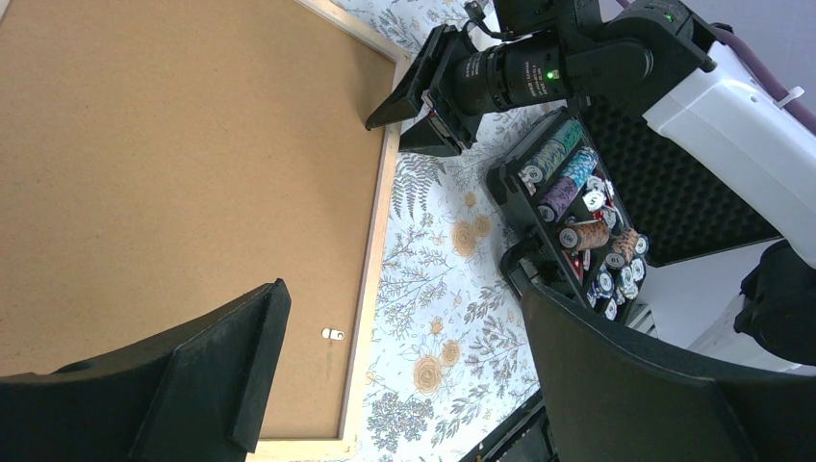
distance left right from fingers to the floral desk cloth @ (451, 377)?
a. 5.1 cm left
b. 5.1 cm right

b

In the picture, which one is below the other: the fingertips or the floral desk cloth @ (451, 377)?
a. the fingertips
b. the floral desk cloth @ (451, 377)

b

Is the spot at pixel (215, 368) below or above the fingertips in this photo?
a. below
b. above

a

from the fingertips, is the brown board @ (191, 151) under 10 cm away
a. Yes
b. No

b

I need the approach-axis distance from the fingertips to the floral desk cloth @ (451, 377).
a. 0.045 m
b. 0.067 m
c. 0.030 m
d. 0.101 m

d

